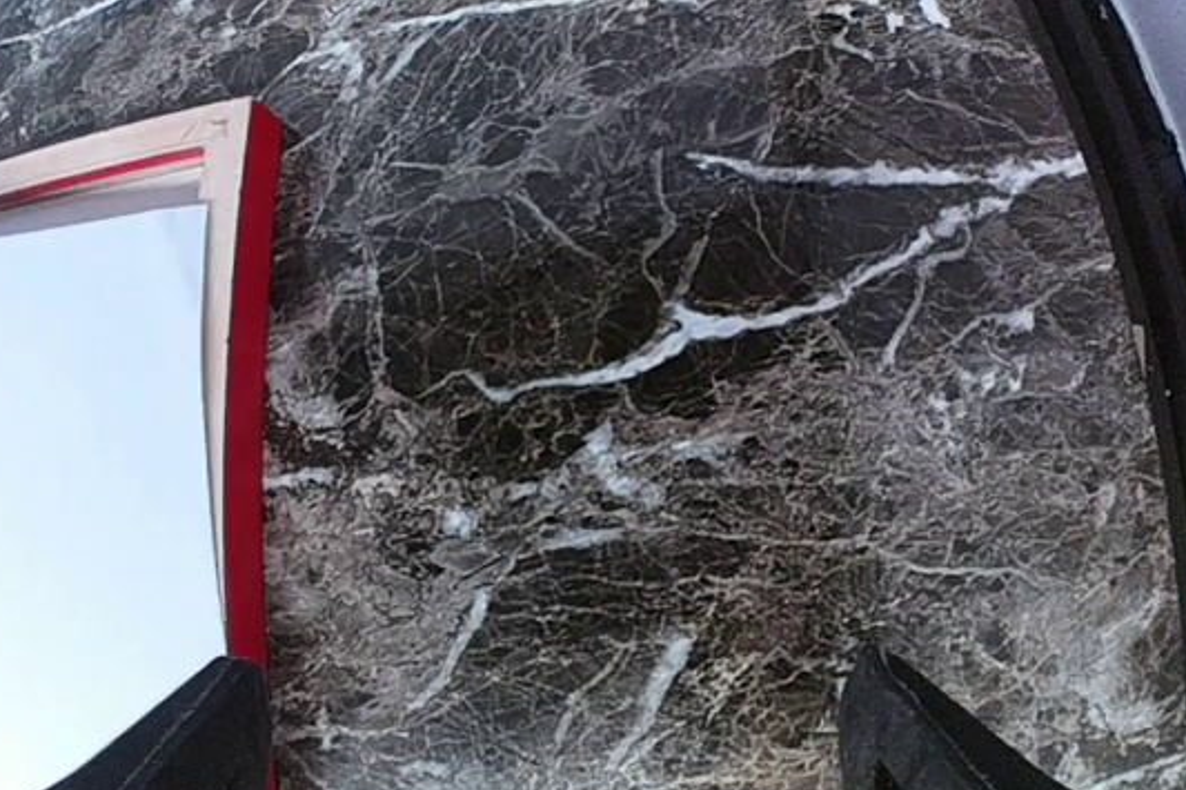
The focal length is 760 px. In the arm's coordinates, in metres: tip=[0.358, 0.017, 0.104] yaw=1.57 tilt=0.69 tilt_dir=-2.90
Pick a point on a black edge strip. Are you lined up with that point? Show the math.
Black edge strip: at (1129, 145)
Spot straight below the gripper: (625, 605)
Offset right in the image ≈ 0.167 m
Offset up in the image ≈ 0.126 m
Image right, in the arm's axes = (cos(yaw), sin(yaw)) = (cos(1.57), sin(1.57)) = (0.001, 1.000)
Image up, in the arm's axes = (-sin(yaw), cos(yaw)) = (-1.000, 0.001)
Move = offset right × image right + offset up × image up = 0.167 × (0.001, 1.000) + 0.126 × (-1.000, 0.001) = (-0.126, 0.167) m
New position = tip + move = (0.358, 0.017) + (-0.126, 0.167) = (0.232, 0.184) m
Distance to move = √((-0.126)² + 0.167²) = 0.209 m
Lined up (within 0.02 m)? 0.209 ≥ 0.02, so no
